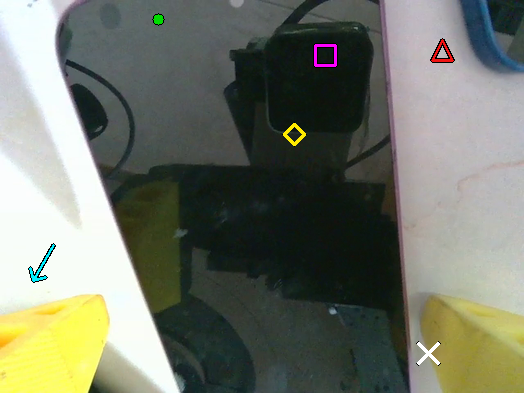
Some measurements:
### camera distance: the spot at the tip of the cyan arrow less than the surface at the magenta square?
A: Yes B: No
B

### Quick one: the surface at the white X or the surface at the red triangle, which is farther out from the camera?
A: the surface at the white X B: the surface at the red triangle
A

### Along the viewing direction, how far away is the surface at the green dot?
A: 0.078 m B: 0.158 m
A

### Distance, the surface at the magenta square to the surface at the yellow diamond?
0.020 m.

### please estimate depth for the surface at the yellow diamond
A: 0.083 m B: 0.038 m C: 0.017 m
A

